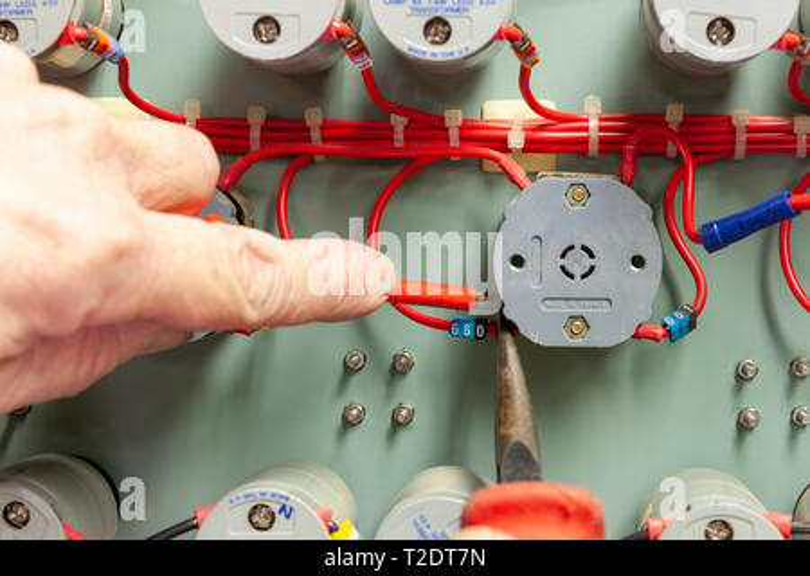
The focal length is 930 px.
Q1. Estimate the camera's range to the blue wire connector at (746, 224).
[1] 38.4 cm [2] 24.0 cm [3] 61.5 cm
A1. [2] 24.0 cm

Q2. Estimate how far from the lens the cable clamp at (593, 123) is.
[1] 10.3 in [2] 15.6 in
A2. [1] 10.3 in

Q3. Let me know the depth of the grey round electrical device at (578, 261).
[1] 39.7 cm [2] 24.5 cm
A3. [2] 24.5 cm

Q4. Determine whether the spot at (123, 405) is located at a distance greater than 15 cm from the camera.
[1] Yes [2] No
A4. [1] Yes

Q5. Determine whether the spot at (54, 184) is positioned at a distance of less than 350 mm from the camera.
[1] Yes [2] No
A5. [1] Yes

